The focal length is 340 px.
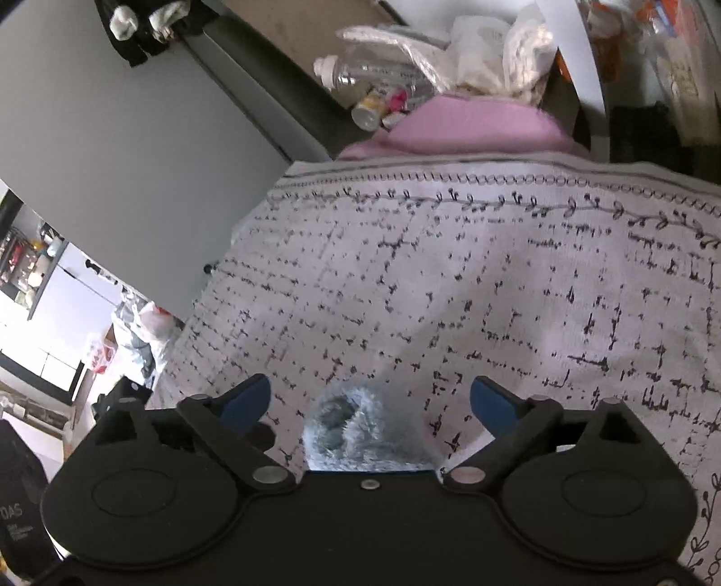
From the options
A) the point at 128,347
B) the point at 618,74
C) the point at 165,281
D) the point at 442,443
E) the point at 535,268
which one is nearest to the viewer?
the point at 442,443

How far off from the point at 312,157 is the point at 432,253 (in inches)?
51.48

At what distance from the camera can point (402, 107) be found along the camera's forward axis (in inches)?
21.54

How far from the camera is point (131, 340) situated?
1350 mm

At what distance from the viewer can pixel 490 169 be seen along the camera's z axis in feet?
1.044

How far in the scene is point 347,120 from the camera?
23.35 inches

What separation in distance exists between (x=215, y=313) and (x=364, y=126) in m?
0.439

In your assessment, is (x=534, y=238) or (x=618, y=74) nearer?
(x=534, y=238)

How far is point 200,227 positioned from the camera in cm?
132.6

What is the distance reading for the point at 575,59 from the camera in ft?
0.848

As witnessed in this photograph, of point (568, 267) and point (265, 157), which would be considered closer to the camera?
point (568, 267)

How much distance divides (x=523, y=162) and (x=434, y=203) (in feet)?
0.345

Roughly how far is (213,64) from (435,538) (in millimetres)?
1601

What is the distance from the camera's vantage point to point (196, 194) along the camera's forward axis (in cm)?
127.4

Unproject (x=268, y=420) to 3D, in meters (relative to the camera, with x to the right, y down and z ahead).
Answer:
(-0.106, 0.128, 0.326)

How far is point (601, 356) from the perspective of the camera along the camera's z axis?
7.38 inches

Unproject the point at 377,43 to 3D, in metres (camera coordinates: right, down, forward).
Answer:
(0.012, -0.411, 0.432)

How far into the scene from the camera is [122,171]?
997mm

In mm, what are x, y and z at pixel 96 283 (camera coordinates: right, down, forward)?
(-2012, -104, 1872)

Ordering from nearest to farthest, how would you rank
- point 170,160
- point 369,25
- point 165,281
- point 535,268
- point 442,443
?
point 442,443 → point 535,268 → point 369,25 → point 170,160 → point 165,281

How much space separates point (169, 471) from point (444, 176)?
0.362 metres

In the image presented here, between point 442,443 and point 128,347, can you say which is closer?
point 442,443

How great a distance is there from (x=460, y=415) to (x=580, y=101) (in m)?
0.456
